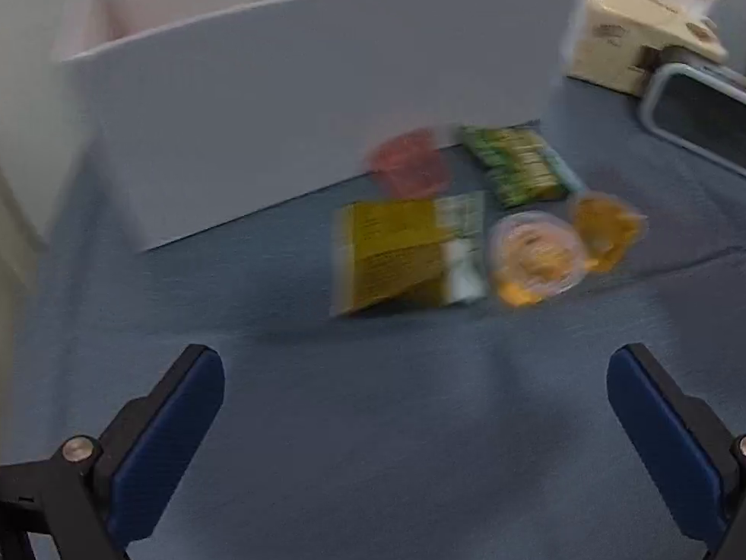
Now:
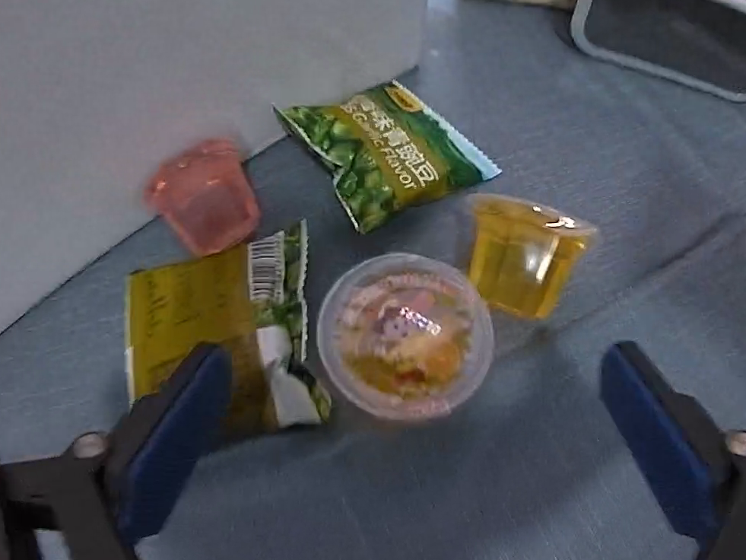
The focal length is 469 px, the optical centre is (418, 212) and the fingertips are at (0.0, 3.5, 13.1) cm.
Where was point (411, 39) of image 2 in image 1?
[539, 101]
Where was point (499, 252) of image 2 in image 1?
[585, 231]
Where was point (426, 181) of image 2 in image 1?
[546, 185]
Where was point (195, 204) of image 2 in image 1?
[403, 168]
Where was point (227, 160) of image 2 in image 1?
[425, 147]
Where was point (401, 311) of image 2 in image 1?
[538, 238]
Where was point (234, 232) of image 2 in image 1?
[431, 189]
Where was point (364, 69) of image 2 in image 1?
[510, 113]
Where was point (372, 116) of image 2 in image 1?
[516, 142]
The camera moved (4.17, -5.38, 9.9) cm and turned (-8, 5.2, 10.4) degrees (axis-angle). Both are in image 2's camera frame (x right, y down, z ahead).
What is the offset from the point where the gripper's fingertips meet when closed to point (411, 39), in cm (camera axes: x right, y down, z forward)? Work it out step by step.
Same point in image 1: (539, 101)
Lens distortion: too large to triangulate
Estimated depth ≈ 21.1 cm
Right of the camera ≈ -0.4 cm
Down from the camera ≈ -8.1 cm
Offset = (right, down, depth) − fingertips = (-0.4, -8.1, 21.1) − (0.0, 3.5, 13.1) = (-0.4, -11.6, 8.0) cm
Between the fingers? no
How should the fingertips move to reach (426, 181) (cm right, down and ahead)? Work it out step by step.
Same point in image 1: (546, 185)
Lens distortion: small
With the camera's turn undone = (546, 185) rotated by (8, -5.2, -10.4) degrees = (491, 101)
Parallax in y = 101 − 181 = -80 px
Pixels from centre = 101 − 212 = -111 px
Depth = (focal length × move down − pixels from centre × move ahead) / parallax = (469 × (-5.38) − (-111) × 9.9) / (-80) = (-2523.22 − (-1098.9)) / (-80) = -1424.32 / (-80) = 17.8 cm
Right of the camera = (x − centre x) × depth / focal length = (426 − 418) × 17.8 / 469 = 0.3 cm
Down from the camera = (y − centre y) × depth / focal length = (181 − 212) × 17.8 / 469 = -1.2 cm
Offset = (right, down, depth) − fingertips = (0.3, -1.2, 17.8) − (0.0, 3.5, 13.1) = (0.3, -4.7, 4.7) cm
Between the fingers? no
